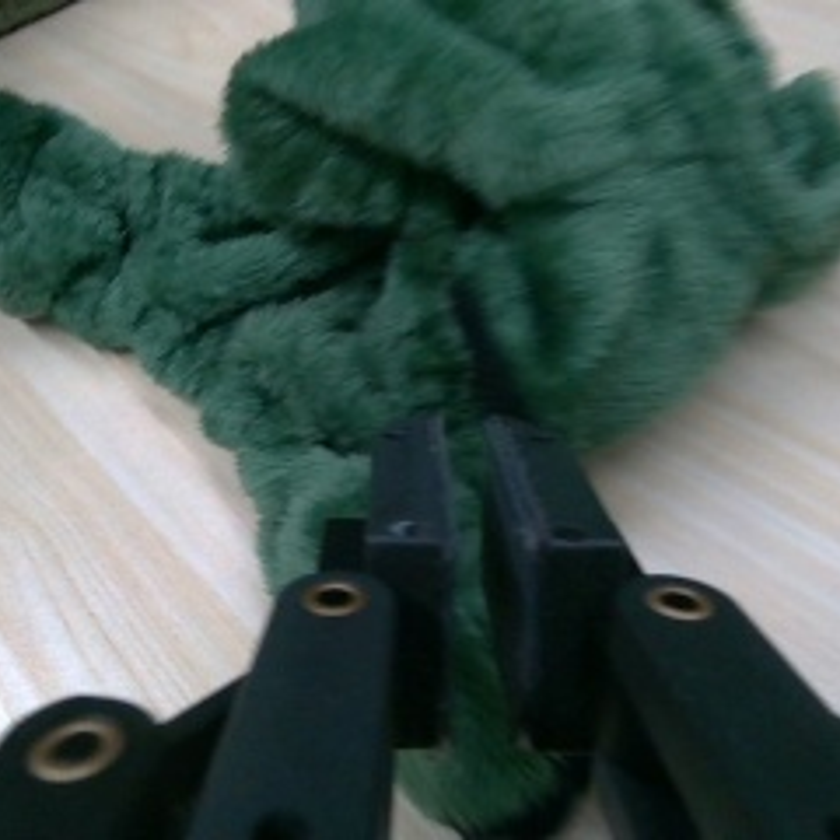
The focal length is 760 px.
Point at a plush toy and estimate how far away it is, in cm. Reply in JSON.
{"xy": [526, 183], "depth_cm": 13.0}
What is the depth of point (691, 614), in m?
0.07
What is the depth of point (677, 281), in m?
0.14
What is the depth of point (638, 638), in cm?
6.4
